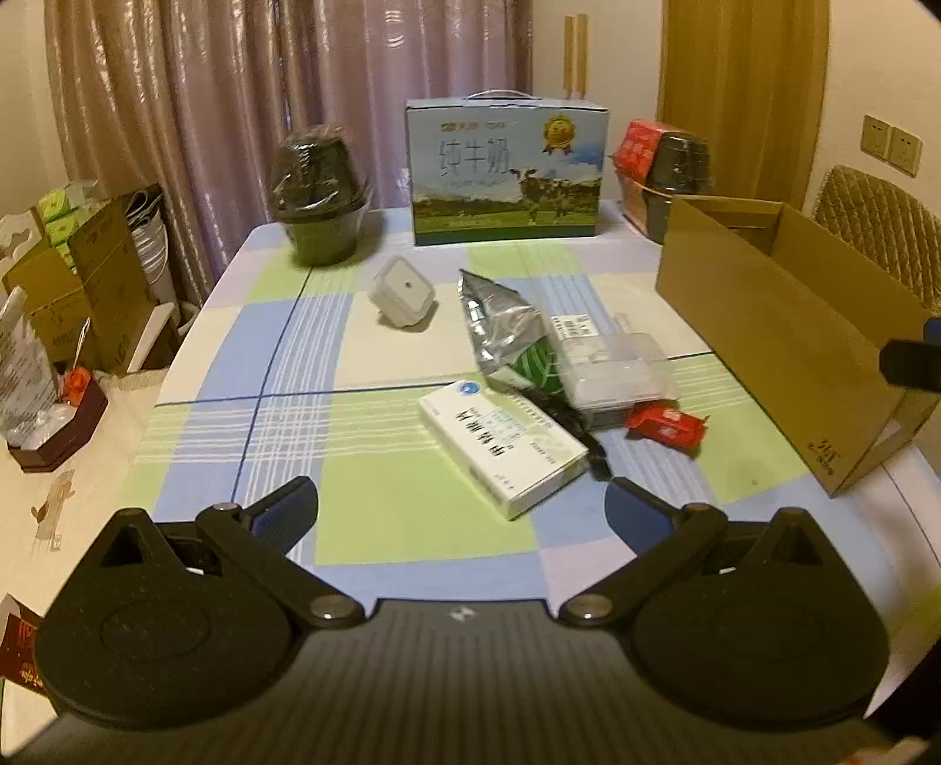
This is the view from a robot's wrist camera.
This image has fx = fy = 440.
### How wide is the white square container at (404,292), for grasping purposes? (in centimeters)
6.7

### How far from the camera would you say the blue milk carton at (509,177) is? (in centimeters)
55.0

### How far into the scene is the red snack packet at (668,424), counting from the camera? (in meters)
0.315

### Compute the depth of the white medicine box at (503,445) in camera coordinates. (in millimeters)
305

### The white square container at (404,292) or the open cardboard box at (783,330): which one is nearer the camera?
open cardboard box

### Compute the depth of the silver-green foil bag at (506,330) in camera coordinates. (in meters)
0.380

